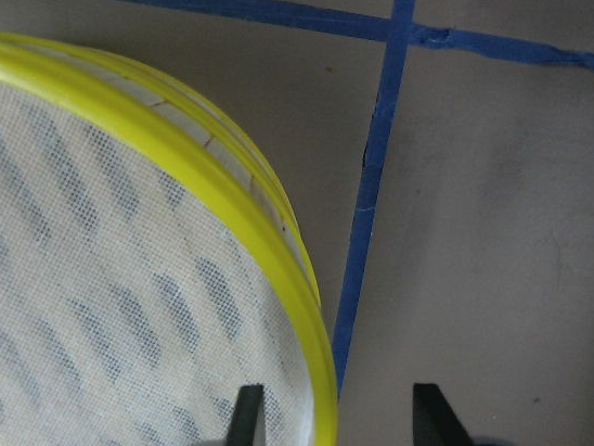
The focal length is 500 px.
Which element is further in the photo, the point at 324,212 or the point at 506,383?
the point at 506,383

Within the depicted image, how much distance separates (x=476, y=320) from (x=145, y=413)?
18.2cm

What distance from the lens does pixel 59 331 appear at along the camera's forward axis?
0.164m

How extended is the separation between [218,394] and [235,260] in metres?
0.051

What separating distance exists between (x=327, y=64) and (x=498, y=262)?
136mm

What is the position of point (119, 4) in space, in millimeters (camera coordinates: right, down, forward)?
(-75, -93, 216)

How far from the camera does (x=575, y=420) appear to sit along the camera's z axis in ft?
0.986

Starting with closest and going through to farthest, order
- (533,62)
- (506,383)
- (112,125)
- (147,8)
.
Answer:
1. (112,125)
2. (147,8)
3. (533,62)
4. (506,383)

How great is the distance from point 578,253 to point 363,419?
0.149m

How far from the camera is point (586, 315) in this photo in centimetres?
28.1

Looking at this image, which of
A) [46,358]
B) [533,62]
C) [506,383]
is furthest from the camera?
[506,383]

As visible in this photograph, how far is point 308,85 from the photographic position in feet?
0.763

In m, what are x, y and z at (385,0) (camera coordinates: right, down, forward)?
(0.039, -0.099, 0.225)

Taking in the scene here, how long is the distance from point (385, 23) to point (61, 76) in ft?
0.513

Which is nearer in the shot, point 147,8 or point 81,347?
point 81,347

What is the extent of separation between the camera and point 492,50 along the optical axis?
9.27 inches

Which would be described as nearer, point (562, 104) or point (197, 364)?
point (197, 364)

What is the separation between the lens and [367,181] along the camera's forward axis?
0.248 meters

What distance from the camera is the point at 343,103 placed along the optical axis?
236mm

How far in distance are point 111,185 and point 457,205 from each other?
0.173 meters

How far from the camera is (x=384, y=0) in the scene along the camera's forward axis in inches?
8.87

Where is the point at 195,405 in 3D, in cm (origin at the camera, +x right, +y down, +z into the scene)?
(-3.5, 6.3, 17.3)

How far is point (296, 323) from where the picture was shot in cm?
13.5
